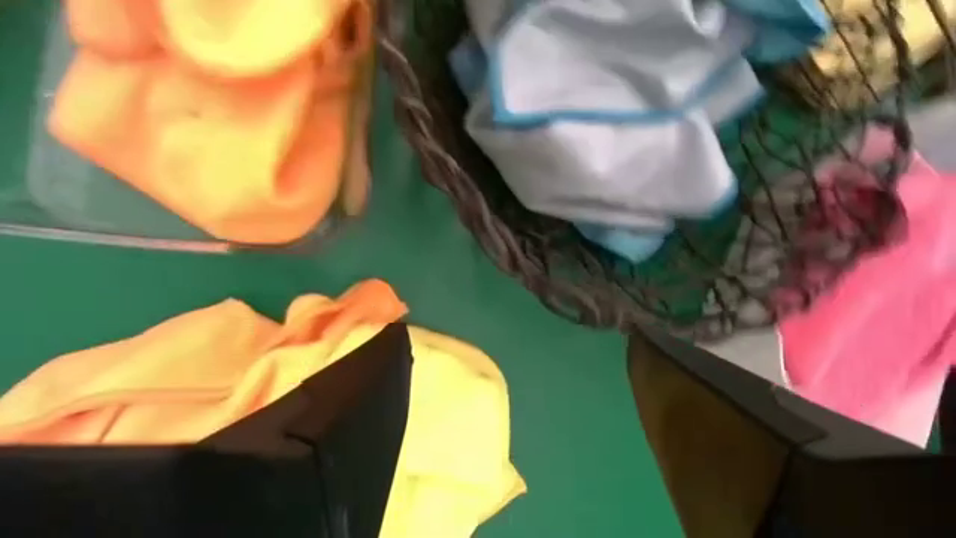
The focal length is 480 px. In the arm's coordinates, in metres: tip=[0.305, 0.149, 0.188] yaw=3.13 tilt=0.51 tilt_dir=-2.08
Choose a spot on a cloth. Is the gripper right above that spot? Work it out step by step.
Cloth: pixel (203, 103)
Going straight down, the gripper lands at: (413, 326)
Gap right in the image ≈ -0.105 m
Gap up in the image ≈ 0.103 m
Image right, in the arm's axes = (cos(yaw), sin(yaw)) = (cos(3.13), sin(3.13)) = (-1.000, 0.012)
Image up, in the arm's axes = (-sin(yaw), cos(yaw)) = (-0.012, -1.000)
Move = gap right × image right + gap up × image up = -0.105 × (-1.000, 0.012) + 0.103 × (-0.012, -1.000) = (0.104, -0.104) m
New position = tip + move = (0.305, 0.149) + (0.104, -0.104) = (0.409, 0.045) m
Distance to move = √(0.104² + (-0.104)²) = 0.147 m
Lined up (within 0.02 m)? 0.147 ≥ 0.02, so no
